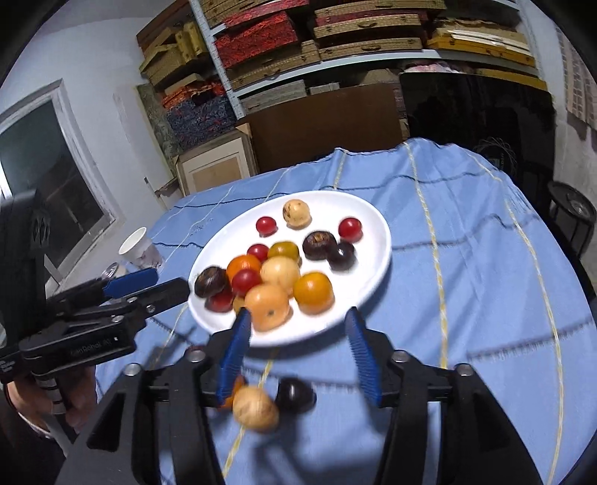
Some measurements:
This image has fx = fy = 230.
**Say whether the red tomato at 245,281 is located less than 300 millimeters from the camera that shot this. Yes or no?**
yes

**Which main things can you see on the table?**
A white plate, assorted round fruit or vegetables, and a white cup.

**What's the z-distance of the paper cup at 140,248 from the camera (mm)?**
341

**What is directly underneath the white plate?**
A blue tablecloth with yellow and dark lines.

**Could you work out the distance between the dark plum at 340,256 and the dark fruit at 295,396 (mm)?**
145

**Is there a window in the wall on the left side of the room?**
Yes, there is.

